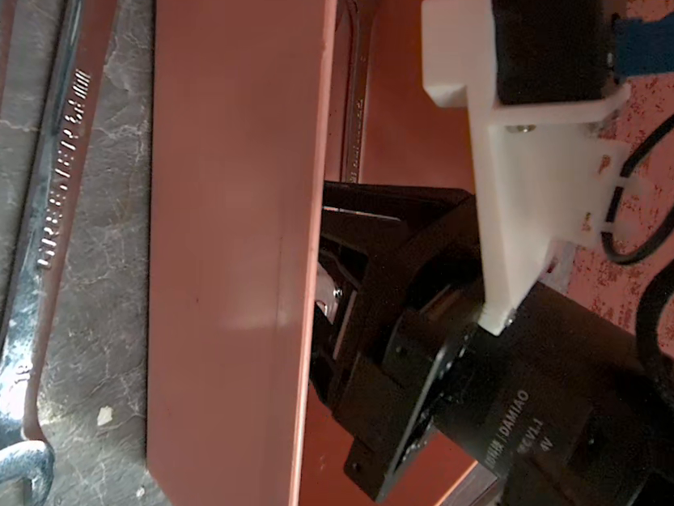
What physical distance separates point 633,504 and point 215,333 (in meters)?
0.12

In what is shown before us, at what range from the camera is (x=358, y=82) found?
28.6 cm

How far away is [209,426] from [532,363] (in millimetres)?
104

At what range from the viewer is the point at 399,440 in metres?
0.18

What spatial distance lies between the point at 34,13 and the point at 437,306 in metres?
0.15

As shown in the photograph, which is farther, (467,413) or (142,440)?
(142,440)

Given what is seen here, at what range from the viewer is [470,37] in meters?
0.16

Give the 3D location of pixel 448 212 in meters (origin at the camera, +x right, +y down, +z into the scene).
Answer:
(0.039, -0.015, 0.208)

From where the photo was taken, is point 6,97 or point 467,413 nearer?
point 6,97

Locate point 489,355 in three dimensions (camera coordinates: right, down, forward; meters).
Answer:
(0.044, 0.028, 0.183)

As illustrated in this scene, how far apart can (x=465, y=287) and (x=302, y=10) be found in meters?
0.09

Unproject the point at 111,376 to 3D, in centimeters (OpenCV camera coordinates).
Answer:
(-8.8, 4.4, 20.6)

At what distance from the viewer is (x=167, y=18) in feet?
0.56

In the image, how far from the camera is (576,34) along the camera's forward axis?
14.5 centimetres

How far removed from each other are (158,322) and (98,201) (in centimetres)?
5.0

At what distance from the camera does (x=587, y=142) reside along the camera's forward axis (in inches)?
6.39

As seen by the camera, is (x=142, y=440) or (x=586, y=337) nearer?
(x=586, y=337)

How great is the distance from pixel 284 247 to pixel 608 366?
0.10 meters

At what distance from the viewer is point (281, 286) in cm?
15.4

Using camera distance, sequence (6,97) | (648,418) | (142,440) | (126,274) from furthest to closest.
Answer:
1. (142,440)
2. (126,274)
3. (648,418)
4. (6,97)

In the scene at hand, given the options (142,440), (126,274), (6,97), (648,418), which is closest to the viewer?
(6,97)

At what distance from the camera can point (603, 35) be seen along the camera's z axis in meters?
0.14

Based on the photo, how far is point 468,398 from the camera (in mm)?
186
